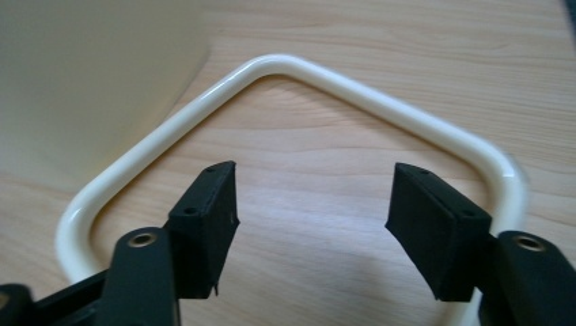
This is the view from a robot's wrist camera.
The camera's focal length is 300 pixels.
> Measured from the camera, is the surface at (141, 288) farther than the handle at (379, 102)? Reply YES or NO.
NO
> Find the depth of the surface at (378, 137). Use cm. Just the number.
16
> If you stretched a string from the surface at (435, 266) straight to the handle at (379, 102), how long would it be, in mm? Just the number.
101
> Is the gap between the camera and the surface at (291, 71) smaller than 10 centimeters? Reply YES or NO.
NO
